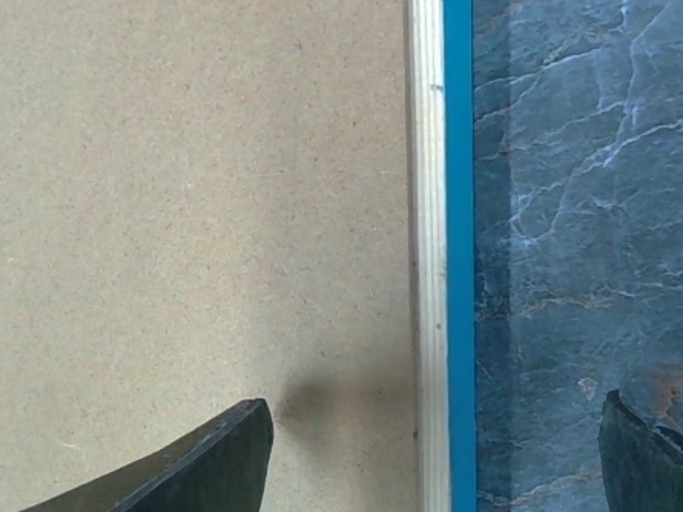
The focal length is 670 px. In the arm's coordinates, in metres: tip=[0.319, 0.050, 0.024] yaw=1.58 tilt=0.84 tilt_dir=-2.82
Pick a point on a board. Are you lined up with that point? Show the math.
Board: at (100, 198)
Spot straight below the gripper: (446, 404)
Offset right in the picture ≈ -0.101 m
Offset up in the picture ≈ 0.052 m
Picture right, in the arm's axes = (cos(yaw), sin(yaw)) = (cos(1.58), sin(1.58)) = (-0.009, 1.000)
Picture up, in the arm's axes = (-sin(yaw), cos(yaw)) = (-1.000, -0.009)
Move = offset right * picture right + offset up * picture up = -0.101 * (-0.009, 1.000) + 0.052 * (-1.000, -0.009) = (-0.051, -0.101) m
New position = tip + move = (0.319, 0.050) + (-0.051, -0.101) = (0.268, -0.051) m
Length of the move = sqrt((-0.051)^2 + (-0.101)^2) = 0.113 m
Lined up (within 0.02 m)? 0.113 >= 0.02, so no
